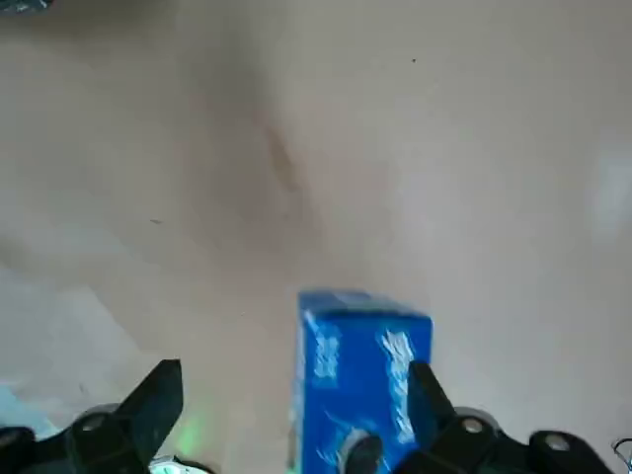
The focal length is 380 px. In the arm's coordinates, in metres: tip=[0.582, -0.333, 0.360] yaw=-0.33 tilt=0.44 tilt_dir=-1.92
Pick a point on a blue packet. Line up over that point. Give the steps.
Blue packet: at (358, 338)
Where the gripper would land: (317, 124)
Gap right in the picture ≈ 0.029 m
Gap up in the picture ≈ -0.019 m
Picture right, in the arm's axes = (cos(yaw), sin(yaw)) = (cos(-0.33), sin(-0.33)) = (0.946, -0.324)
Picture up, in the arm's axes = (-sin(yaw), cos(yaw)) = (0.324, 0.946)
Move = gap right · picture right + gap up · picture up = 0.029 · (0.946, -0.324) + (-0.019) · (0.324, 0.946) = (0.021, -0.027) m
Goal = tip + move = (0.582, -0.333) + (0.021, -0.027) = (0.603, -0.360) m
Distance to move = √(0.021² + (-0.027)²) = 0.034 m
Lined up already (within 0.02 m)? 0.034 ≥ 0.02, so no
